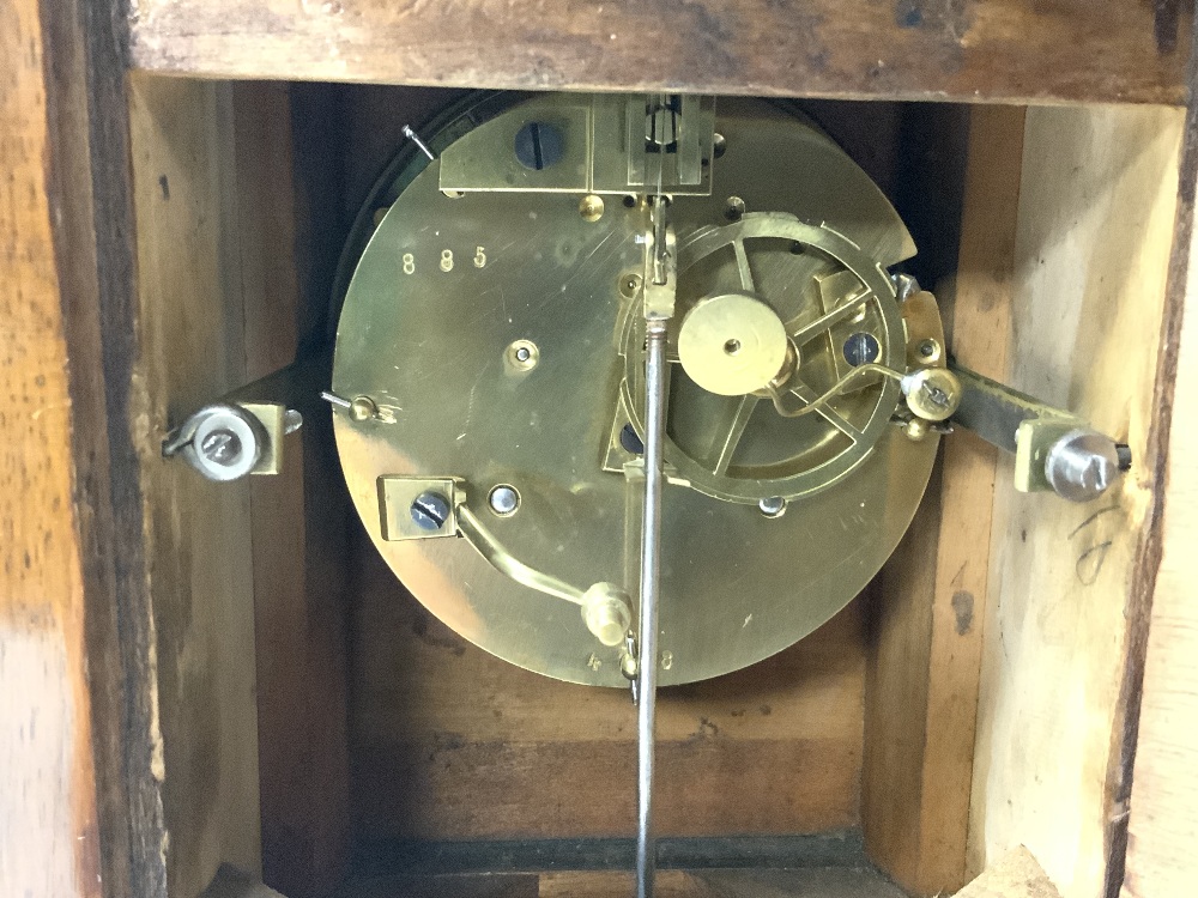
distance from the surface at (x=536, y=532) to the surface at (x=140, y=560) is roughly 63 millimetres
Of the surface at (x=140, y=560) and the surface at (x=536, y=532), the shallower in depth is the surface at (x=140, y=560).
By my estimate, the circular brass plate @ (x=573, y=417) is 242 millimetres from the camera.
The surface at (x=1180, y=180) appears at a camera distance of 204 millimetres.
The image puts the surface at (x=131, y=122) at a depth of 202 millimetres.
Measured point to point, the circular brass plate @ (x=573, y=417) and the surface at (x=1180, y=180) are 93 millimetres apart.
